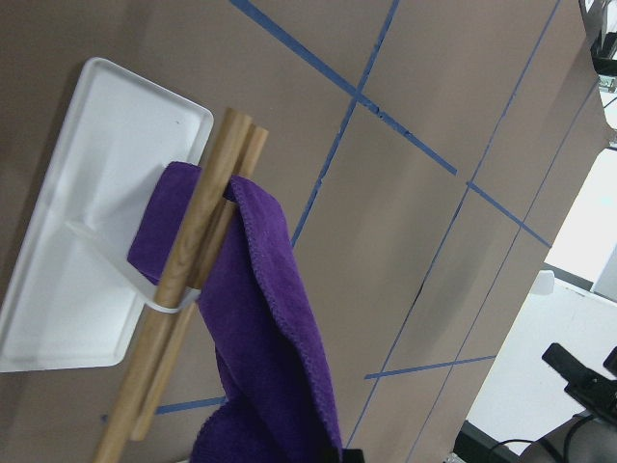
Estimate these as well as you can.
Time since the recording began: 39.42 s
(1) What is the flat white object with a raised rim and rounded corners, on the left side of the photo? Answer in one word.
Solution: Tray
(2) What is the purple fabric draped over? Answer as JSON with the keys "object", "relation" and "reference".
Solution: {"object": "purple fabric", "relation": "draped over", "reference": "wooden rod"}
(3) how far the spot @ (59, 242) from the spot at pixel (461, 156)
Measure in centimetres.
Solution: about 62.5 centimeters
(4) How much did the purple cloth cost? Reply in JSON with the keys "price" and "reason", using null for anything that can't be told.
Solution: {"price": null, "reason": "The photo doesn't show what the cloth cost."}
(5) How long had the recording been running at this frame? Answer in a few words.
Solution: 39.42 seconds
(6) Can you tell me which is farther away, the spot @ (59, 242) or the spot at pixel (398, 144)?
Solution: the spot at pixel (398, 144)
